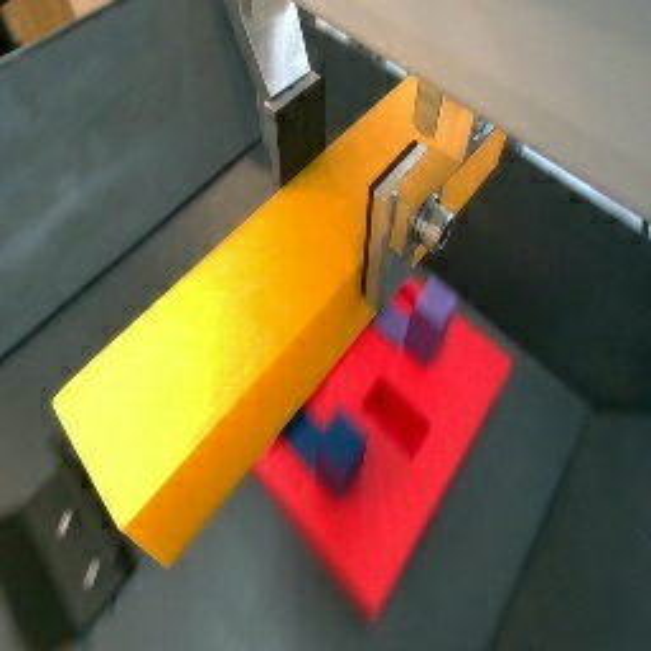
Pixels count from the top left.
> How far off is point (334, 319) from whoever took this picture? Roughly is fine.
approx. 14 cm
> How far off is point (41, 443) from whoever took this picture? Roughly is fine.
approx. 42 cm
> How far off is point (578, 222) from whoever took this picture? Roughly is fine.
approx. 35 cm
> How far off is point (306, 586) from whoever took this picture? Roughly is fine.
approx. 37 cm
